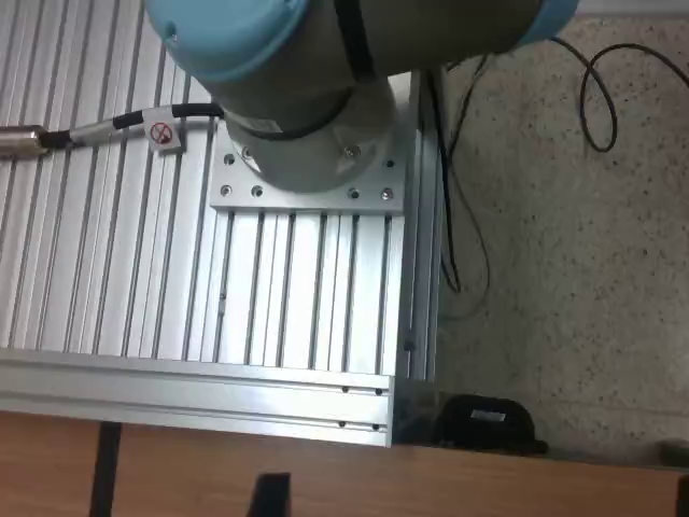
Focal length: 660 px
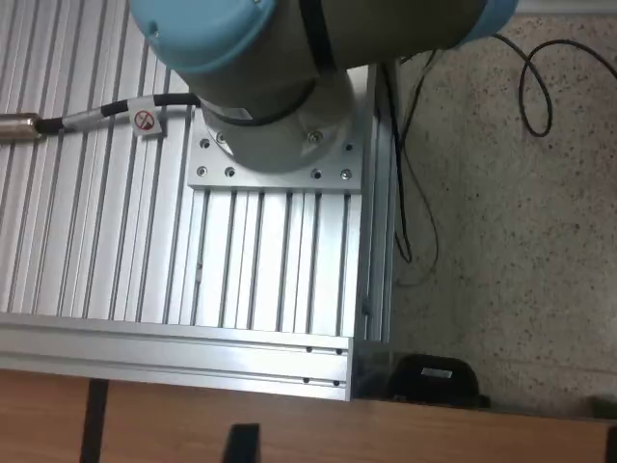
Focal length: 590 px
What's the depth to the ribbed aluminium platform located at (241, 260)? about 2.0 feet
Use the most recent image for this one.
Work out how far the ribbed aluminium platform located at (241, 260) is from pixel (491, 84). about 3.3 feet
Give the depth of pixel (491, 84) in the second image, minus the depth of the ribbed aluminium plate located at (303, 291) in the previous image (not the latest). 2.6 feet
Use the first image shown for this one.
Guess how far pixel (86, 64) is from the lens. about 2.3 feet
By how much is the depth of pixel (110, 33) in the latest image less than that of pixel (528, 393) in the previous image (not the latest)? 1.9 feet
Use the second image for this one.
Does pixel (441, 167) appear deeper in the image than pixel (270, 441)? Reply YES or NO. YES
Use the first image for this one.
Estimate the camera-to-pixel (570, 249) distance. about 4.3 feet
